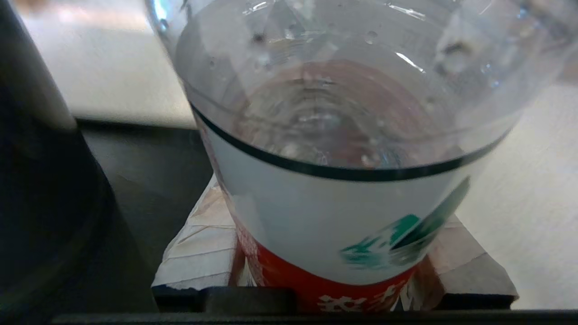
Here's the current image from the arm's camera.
Euclidean distance the point at (x=199, y=185) to the point at (x=67, y=148) (inches):
3.1
the point at (x=131, y=277) observed depth (inches):
6.3
the point at (x=72, y=17) z-depth (inches):
12.2
